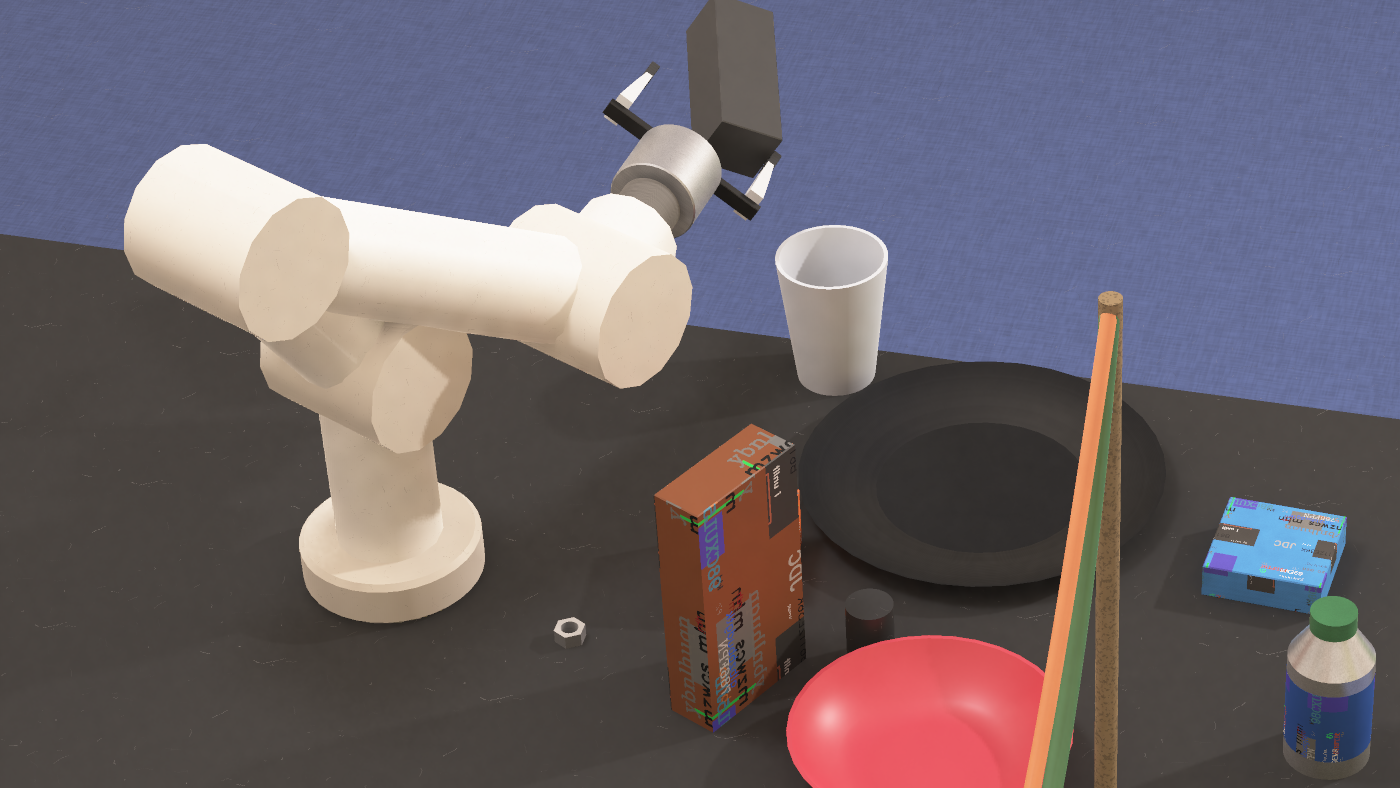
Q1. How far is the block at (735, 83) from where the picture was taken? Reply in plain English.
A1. The block at (735, 83) appears at a camera distance of 2.72 m.

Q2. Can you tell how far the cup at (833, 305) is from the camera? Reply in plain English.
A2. The camera is separated from the cup at (833, 305) by 2.70 m.

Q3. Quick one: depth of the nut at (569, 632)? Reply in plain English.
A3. The camera is separated from the nut at (569, 632) by 2.56 m.

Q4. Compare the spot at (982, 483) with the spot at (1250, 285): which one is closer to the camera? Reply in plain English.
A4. Depth-wise, of the spot at (982, 483) and the spot at (1250, 285), the nearer is the spot at (982, 483).

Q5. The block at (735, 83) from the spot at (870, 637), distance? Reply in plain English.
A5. The block at (735, 83) and the spot at (870, 637) sit about 0.46 m from each other.

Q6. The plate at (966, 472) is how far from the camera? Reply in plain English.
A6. Measured from the camera, the plate at (966, 472) is 2.67 m away.

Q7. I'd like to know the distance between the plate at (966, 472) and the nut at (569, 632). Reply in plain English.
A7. The vector from the plate at (966, 472) to the nut at (569, 632) has a length of 0.32 m.

